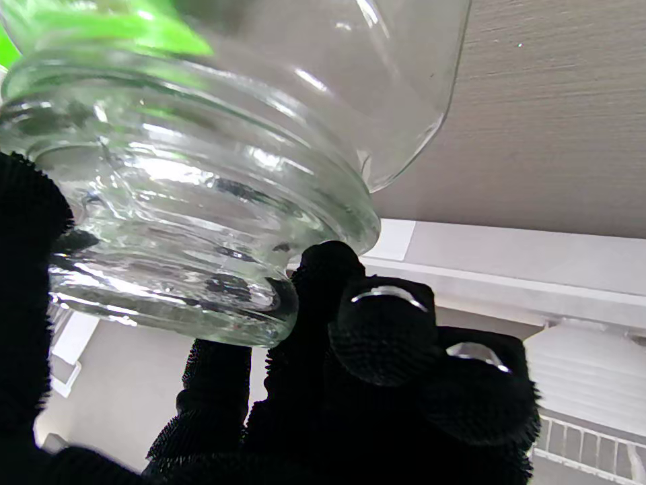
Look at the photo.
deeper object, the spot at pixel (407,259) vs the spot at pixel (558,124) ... The spot at pixel (407,259).
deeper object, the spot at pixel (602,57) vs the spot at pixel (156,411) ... The spot at pixel (156,411).
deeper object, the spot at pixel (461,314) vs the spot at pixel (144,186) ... The spot at pixel (461,314).
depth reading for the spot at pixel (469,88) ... 0.251 m.
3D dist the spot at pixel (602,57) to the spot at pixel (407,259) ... 0.273 m.
